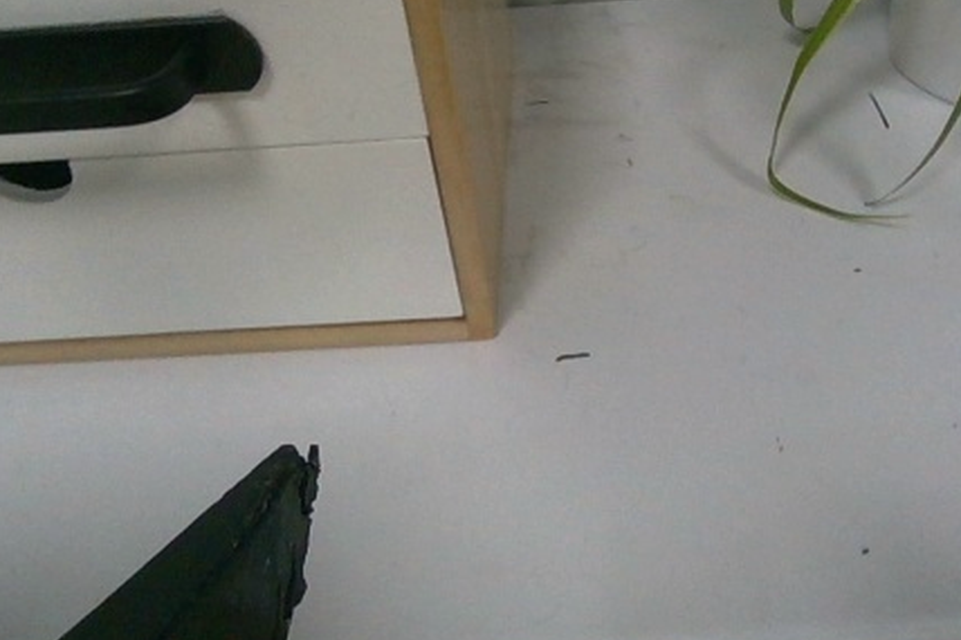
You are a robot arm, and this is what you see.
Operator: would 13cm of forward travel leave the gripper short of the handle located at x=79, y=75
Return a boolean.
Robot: true
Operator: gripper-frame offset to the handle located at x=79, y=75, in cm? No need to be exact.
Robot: left 17, down 3, forward 21
